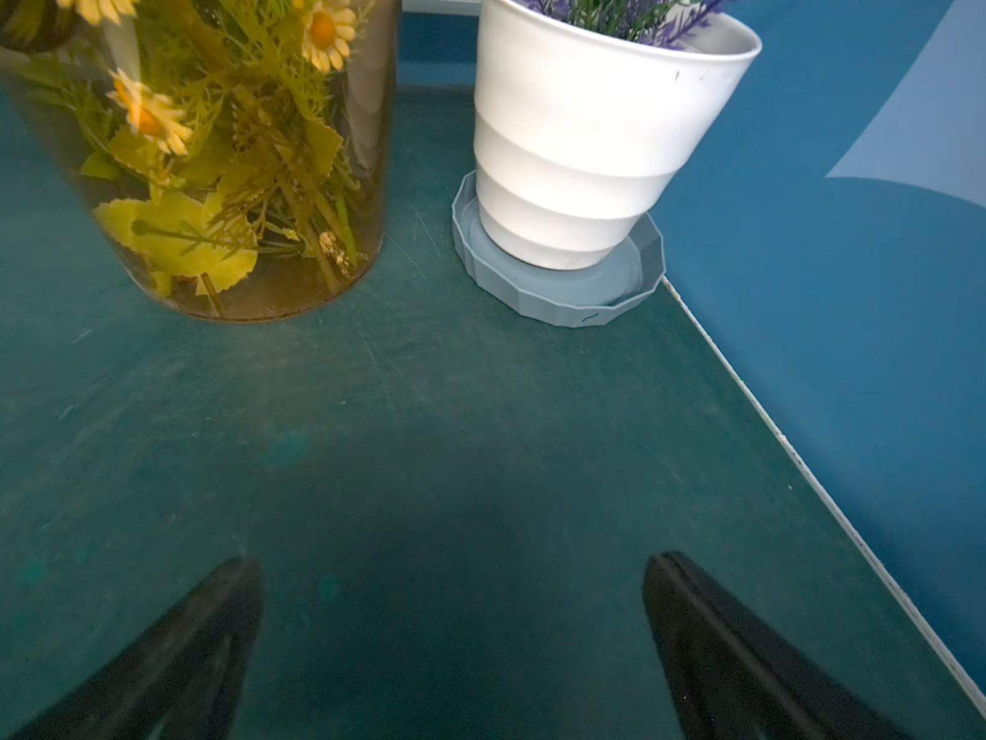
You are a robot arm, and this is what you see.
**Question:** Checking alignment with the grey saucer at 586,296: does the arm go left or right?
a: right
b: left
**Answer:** a

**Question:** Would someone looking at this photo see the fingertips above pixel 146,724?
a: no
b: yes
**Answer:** b

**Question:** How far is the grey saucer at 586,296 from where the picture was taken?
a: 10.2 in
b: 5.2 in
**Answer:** a

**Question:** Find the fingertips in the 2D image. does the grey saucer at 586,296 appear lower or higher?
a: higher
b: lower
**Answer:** a

